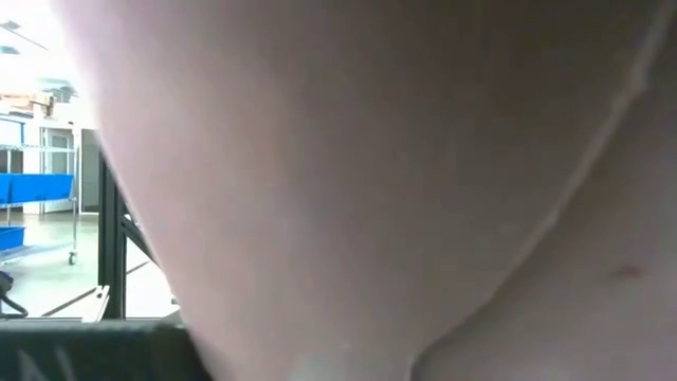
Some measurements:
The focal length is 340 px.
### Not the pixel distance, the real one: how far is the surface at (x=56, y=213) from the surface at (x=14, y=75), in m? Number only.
1.89

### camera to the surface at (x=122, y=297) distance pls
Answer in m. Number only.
0.63

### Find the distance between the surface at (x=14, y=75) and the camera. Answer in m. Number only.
3.45

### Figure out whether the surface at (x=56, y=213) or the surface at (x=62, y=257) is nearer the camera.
surface at (x=62, y=257)

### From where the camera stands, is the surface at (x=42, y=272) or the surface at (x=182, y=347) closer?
surface at (x=182, y=347)

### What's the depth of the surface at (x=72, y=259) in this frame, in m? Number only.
3.78

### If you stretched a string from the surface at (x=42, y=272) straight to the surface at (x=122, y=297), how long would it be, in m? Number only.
3.79

